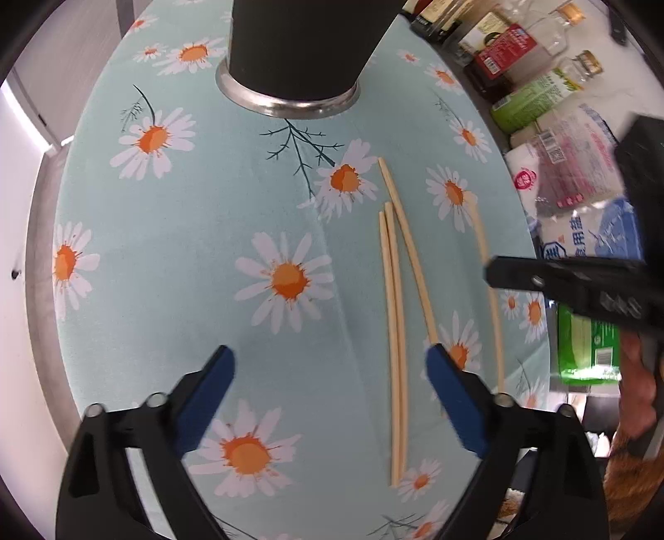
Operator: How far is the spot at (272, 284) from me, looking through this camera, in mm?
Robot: 134 millimetres.
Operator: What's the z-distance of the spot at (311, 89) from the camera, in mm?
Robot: 139 millimetres.
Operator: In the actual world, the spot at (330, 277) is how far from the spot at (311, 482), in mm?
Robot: 129 millimetres.
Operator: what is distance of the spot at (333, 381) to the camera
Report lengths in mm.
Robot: 137 millimetres.
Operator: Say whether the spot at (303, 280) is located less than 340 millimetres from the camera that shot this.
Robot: Yes.
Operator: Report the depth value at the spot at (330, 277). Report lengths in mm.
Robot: 146 millimetres.
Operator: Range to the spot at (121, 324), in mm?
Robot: 102 millimetres.
